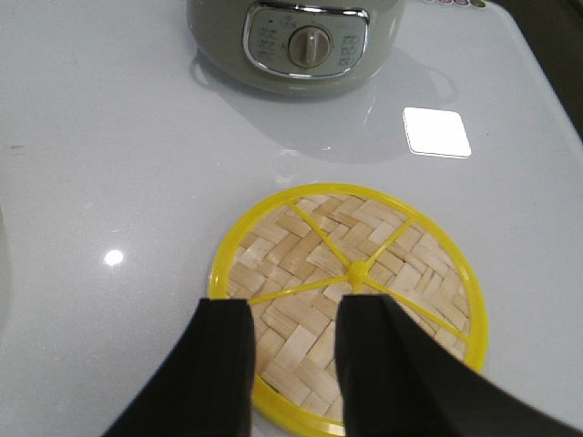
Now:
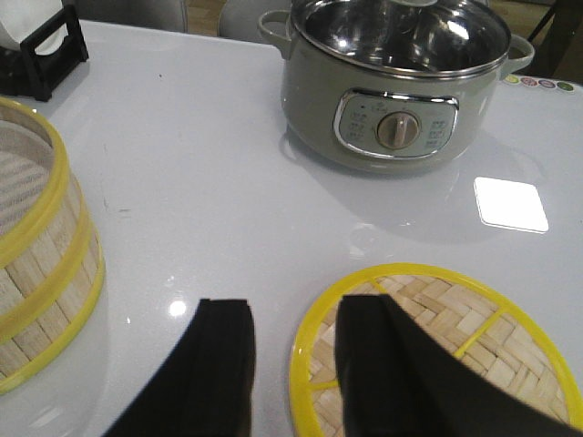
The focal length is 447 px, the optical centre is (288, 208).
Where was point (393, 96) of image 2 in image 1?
[304, 8]
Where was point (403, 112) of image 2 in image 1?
[312, 26]
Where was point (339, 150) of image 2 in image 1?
[251, 72]
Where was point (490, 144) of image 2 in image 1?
[405, 63]
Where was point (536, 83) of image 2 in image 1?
[451, 1]
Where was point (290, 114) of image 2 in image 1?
[197, 34]
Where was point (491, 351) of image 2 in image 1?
[399, 258]
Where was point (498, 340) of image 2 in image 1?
[407, 247]
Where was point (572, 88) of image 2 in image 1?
[484, 5]
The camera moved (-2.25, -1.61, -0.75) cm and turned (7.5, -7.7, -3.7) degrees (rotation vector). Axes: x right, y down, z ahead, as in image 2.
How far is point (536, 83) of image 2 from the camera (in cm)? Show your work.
Match in image 1: (451, 1)
Lens distortion: small
Without the rotation = (451, 1) rotated by (-7.5, 7.7, 3.7) degrees = (524, 71)
Disparity in x = 524 - 536 = -12 px
Pixels from centre = 524 - 288 = 236 px
Depth = (focal length × move right - pixels from centre × move ahead) / disparity = (447 × (-2.25) - 236 × (-0.75)) / (-12) = (-1005.75 - (-177)) / (-12) = -828.75 / (-12) = 69.1 cm
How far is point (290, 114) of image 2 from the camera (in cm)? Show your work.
Match in image 1: (197, 34)
Lens distortion: small
Without the rotation = (197, 34) rotated by (-7.5, 7.7, 3.7) degrees = (270, 97)
Disparity in x = 270 - 290 = -20 px
Pixels from centre = 270 - 288 = -18 px
Depth = (focal length × move right - pixels from centre × move ahead) / disparity = (447 × (-2.25) - (-18) × (-0.75)) / (-20) = (-1005.75 - 13.5) / (-20) = -1019.25 / (-20) = 51.0 cm
